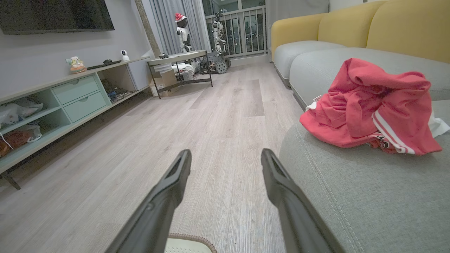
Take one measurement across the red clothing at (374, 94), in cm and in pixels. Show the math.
Actual span ≈ 12.6 cm
Edges: (370, 141), (377, 66)
Span in pixels = √((377 - 370)² + (141 - 66)²) = 75 px
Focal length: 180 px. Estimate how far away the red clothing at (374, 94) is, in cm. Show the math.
Depth = focal length · actual span / span in pixels = 180 · 12.6 / 75 = 30.2 cm
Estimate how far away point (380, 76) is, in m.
0.266
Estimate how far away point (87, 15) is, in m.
1.906
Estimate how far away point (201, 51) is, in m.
2.412
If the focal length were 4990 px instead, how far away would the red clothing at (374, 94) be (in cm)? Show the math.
Depth = focal length · actual span / span in pixels = 4990 · 12.6 / 75 = 838.3 cm
